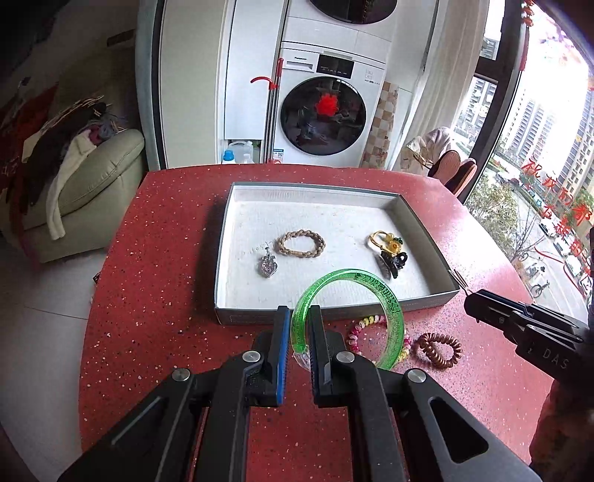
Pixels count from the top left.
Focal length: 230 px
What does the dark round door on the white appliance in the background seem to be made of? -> Glass or clear plastic
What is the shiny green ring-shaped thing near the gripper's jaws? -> It looks like a green bangle bracelet.
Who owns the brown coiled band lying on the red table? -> I can't tell from the photo who owns it.
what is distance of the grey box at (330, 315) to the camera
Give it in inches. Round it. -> About 9 inches from the camera.
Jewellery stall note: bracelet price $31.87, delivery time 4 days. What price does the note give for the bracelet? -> $31.87
